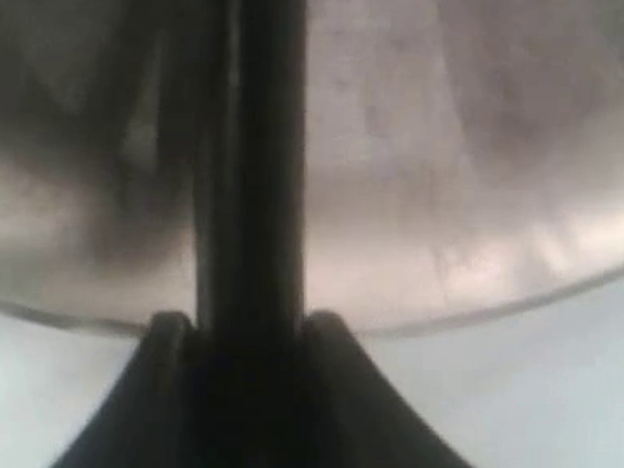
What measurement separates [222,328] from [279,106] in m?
0.031

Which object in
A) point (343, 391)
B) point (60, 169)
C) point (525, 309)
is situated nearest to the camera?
point (343, 391)

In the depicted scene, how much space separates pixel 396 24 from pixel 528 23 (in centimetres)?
2.4

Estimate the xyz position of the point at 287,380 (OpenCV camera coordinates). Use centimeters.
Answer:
(-0.3, 1.9, 10.6)

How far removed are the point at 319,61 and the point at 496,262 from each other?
0.058 meters

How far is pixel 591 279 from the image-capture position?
17.3 centimetres

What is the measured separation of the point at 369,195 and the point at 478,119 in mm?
24

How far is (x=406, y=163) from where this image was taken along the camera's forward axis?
0.486 feet

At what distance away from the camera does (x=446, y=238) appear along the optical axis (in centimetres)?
15.8

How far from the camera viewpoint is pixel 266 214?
0.105m

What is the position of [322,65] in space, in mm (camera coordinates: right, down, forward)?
(2, -29, 134)

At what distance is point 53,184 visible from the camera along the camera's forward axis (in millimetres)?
132

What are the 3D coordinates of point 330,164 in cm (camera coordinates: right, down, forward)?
(0.3, -1.3, 14.4)

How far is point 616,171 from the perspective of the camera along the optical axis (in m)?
0.160

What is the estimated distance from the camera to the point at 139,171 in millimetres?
133

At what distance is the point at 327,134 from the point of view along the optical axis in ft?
0.461

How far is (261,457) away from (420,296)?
0.067 metres

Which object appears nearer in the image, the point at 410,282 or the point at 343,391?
the point at 343,391

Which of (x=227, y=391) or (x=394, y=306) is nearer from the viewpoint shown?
(x=227, y=391)

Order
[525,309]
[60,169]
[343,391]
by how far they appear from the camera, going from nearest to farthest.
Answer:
[343,391] < [60,169] < [525,309]

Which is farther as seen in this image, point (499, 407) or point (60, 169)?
point (499, 407)

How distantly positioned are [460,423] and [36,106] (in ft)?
0.396

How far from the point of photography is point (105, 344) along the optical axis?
0.154 meters
